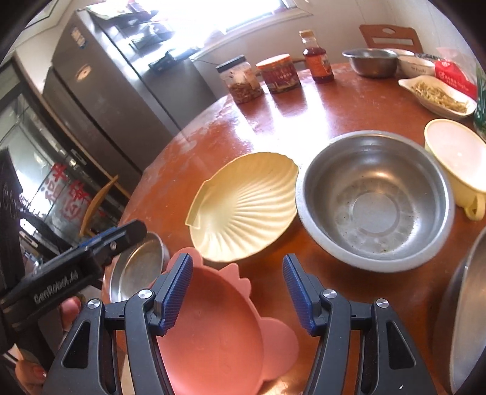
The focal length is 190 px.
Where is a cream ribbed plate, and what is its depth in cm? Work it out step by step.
Location: (240, 210)
Opposite edges: (194, 246), (296, 166)
Size in pixels = √((296 - 194)² + (246 - 166)²) = 130 px
Real size ≈ 14.1 cm
Depth = focal length · real size / size in pixels = 190 · 14.1 / 130 = 20.6 cm
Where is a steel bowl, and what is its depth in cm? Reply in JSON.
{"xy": [375, 200], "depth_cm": 15.2}
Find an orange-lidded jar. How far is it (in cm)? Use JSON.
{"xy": [279, 73], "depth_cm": 38.5}
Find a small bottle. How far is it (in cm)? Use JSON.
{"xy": [316, 55], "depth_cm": 31.5}
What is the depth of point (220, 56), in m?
1.000
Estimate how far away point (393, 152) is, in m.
0.135
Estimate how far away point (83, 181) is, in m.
1.197
